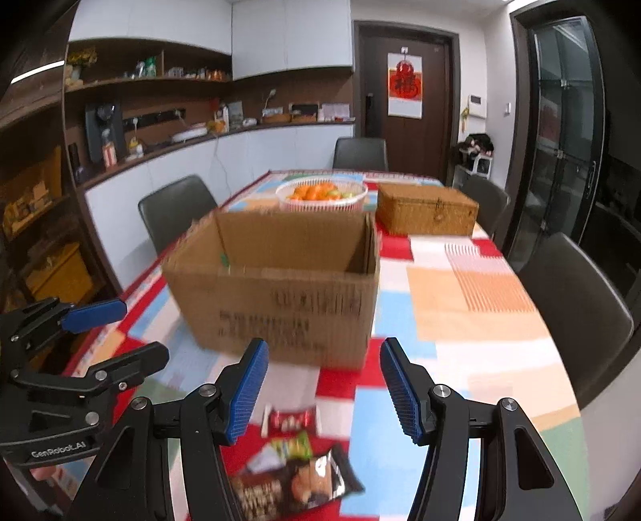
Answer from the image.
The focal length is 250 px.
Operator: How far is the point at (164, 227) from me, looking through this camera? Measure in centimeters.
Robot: Approx. 79.5 centimeters.
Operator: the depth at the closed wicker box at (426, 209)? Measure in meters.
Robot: Approx. 0.544 meters.
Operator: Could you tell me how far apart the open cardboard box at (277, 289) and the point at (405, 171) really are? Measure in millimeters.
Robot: Approx. 2489 millimeters.
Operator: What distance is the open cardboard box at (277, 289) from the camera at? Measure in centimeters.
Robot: Approx. 21.8 centimeters.
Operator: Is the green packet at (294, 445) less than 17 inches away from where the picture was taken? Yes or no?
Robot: Yes.
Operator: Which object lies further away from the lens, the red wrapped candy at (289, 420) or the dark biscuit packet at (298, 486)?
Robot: The red wrapped candy.
